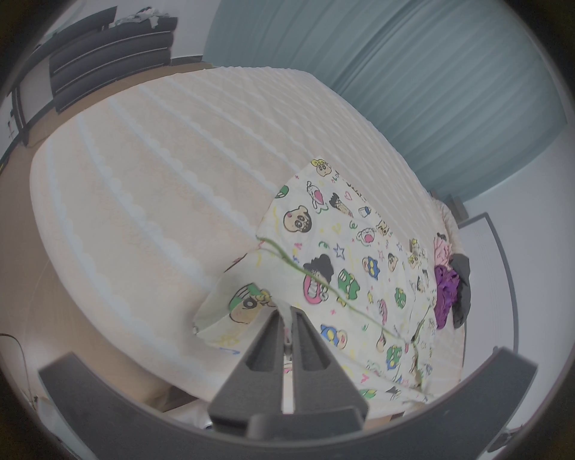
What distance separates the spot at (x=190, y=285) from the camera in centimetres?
Approximately 13.1 centimeters.
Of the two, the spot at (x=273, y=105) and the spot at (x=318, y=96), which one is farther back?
The spot at (x=318, y=96).
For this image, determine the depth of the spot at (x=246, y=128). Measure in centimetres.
Approximately 25.8 centimeters.
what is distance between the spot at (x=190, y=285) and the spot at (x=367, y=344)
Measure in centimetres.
Approximately 25.7 centimeters.
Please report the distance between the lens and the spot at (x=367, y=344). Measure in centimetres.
Approximately 18.9 centimeters.
